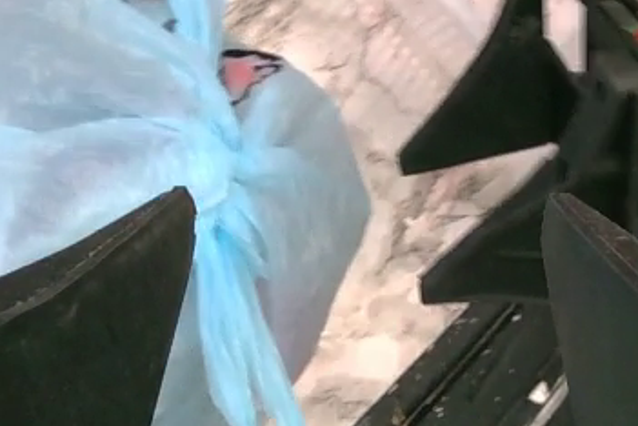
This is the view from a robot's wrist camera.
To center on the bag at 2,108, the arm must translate left.
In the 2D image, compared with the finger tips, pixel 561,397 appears lower.
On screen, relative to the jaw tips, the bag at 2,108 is higher.
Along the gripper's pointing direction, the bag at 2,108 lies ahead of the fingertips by 3.8 inches.
